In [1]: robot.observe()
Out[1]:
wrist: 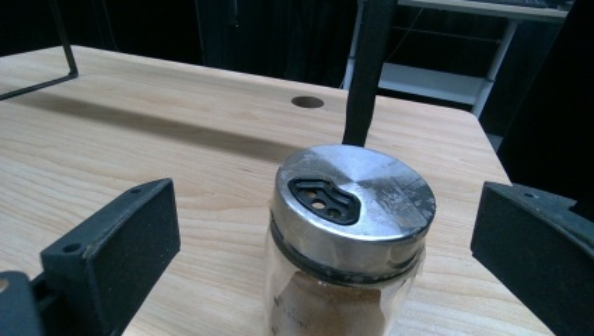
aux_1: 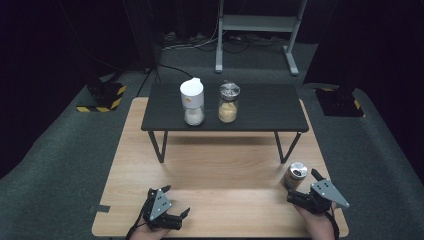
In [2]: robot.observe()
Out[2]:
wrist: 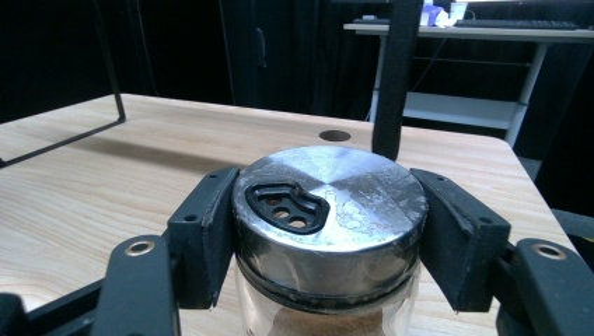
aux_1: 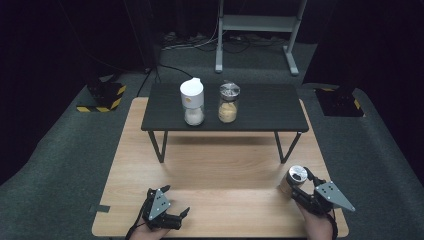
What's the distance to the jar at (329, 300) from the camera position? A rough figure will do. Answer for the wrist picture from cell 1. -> 10 centimetres
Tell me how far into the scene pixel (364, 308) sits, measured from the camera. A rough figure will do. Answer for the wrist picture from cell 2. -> 6 centimetres
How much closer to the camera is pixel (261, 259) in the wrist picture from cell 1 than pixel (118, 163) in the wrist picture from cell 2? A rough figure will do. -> 18 centimetres
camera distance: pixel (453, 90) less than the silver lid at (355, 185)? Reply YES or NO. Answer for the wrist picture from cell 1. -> NO
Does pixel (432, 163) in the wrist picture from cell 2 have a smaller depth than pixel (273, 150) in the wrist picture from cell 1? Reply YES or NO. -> NO
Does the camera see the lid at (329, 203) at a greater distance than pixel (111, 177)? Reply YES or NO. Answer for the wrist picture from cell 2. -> NO
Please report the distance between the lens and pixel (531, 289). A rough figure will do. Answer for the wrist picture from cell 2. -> 5 centimetres
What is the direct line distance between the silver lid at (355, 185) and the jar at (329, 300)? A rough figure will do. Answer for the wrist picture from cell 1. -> 4 centimetres
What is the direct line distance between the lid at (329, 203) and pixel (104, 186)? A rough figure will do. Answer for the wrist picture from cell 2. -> 35 centimetres
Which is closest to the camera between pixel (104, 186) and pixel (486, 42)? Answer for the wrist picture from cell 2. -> Pixel (104, 186)
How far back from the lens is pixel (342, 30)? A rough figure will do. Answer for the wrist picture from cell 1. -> 193 centimetres
